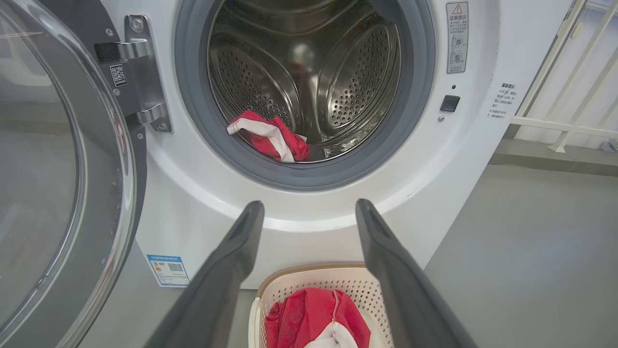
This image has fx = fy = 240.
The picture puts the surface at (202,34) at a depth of 10.5 in.
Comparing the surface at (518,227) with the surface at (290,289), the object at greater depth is the surface at (518,227).
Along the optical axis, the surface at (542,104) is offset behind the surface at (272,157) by 27.1 in.
